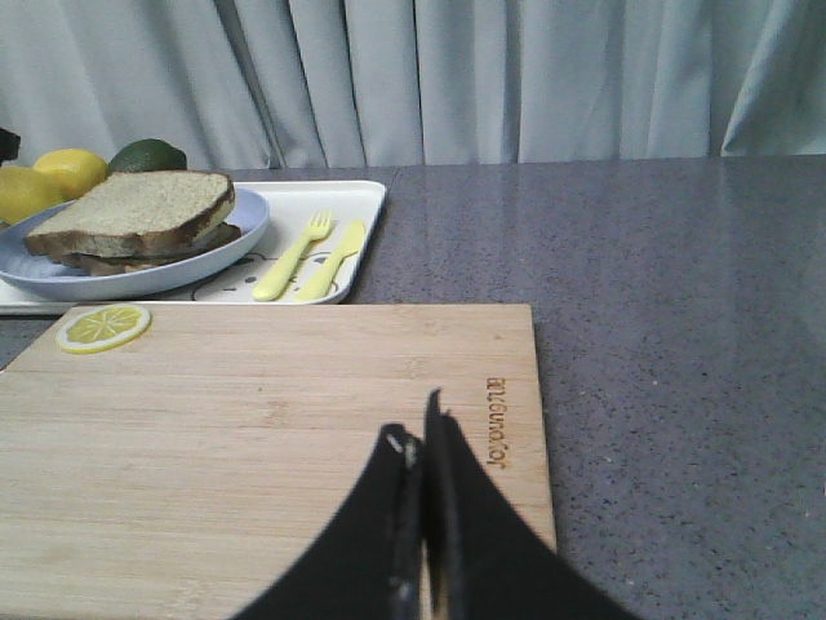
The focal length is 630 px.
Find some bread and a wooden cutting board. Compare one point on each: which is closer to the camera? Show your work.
Bread: at (138, 213), depth ≈ 50.0 cm
Wooden cutting board: at (176, 461), depth ≈ 31.9 cm
Comparison: 31.9 < 50.0
Closer: wooden cutting board
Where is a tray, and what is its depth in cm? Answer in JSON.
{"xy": [293, 200], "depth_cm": 67.8}
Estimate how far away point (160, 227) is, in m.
0.479
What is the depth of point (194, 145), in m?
0.799
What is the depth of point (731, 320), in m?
0.431
